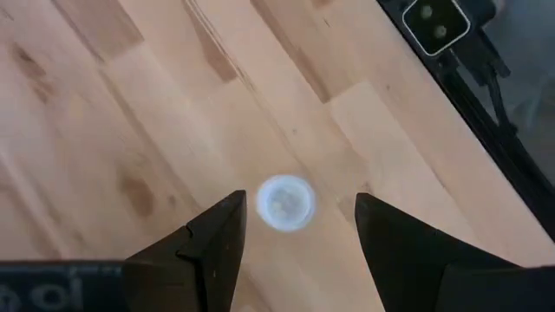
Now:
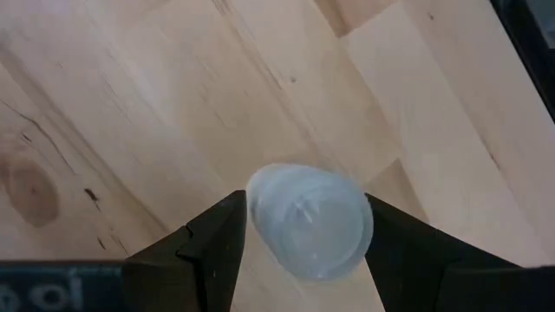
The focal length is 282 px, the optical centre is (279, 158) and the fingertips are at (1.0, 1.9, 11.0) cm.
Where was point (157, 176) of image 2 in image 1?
[210, 190]
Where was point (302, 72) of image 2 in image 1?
[300, 126]
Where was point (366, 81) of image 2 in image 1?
[343, 131]
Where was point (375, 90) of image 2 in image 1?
[350, 137]
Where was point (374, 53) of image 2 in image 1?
[348, 113]
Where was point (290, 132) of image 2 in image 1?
[291, 163]
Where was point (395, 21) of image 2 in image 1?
[364, 91]
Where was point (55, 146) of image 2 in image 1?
[154, 169]
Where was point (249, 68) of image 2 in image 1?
[266, 124]
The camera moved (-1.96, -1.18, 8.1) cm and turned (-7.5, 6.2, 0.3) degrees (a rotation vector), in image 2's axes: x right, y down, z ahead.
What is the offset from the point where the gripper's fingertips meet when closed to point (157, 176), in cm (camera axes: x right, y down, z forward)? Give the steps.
Same point in image 1: (210, 190)
Lens distortion: small
Corrected for the turn = (210, 190) rotated by (7.5, -6.2, -0.3) degrees = (177, 154)
Disparity in y = 154 - 176 = -22 px
Pixels from centre = 154 - 158 = -4 px
Depth = (focal length * move down - pixels from centre * move ahead) / disparity = (282 * (-1.18) - (-4) * 8.1) / (-22) = (-332.76 - (-32.4)) / (-22) = -300.36 / (-22) = 13.7 cm
Right of the camera = (x - centre x) * depth / focal length = (157 - 279) * 13.7 / 282 = -5.9 cm
Down from the camera = (y - centre y) * depth / focal length = (176 - 158) * 13.7 / 282 = 0.9 cm
From the fingertips = (right, down, depth) - fingertips = (-5.9, 0.9, 13.7) - (1.0, 1.9, 11.0) = (-6.9, -1.0, 2.7) cm
Between the fingers? no
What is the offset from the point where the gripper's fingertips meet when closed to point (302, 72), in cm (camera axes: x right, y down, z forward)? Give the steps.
Same point in image 1: (300, 126)
Lens distortion: small
Corrected for the turn = (300, 126) rotated by (7.5, -6.2, -0.3) degrees = (269, 88)
Disparity in x = 269 - 302 = -33 px
Pixels from centre = 269 - 279 = -10 px
Depth = (focal length * move right - pixels from centre * move ahead) / disparity = (282 * (-1.96) - (-10) * 8.1) / (-33) = (-552.72 - (-81)) / (-33) = -471.72 / (-33) = 14.3 cm
Right of the camera = (x - centre x) * depth / focal length = (302 - 279) * 14.3 / 282 = 1.2 cm
Down from the camera = (y - centre y) * depth / focal length = (72 - 158) * 14.3 / 282 = -4.4 cm
From the fingertips = (right, down, depth) - fingertips = (1.2, -4.4, 14.3) - (1.0, 1.9, 11.0) = (0.2, -6.3, 3.3) cm
Between the fingers? no
